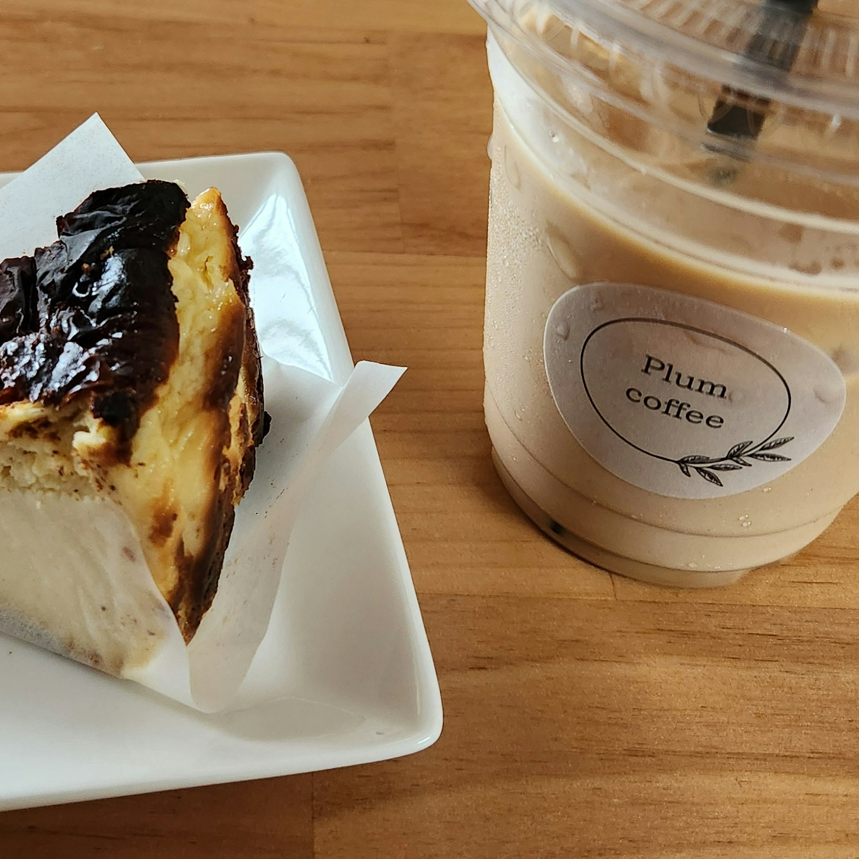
Relative to the camera, the coffee label sticker near (686, 389) sits at a depth of 9.8 inches.
The distance from the camera to the burnt cheesecake top near (4, 321) is 10.8 inches.
End to end, the coffee label sticker near (686, 389) spans about 1.7 inches.
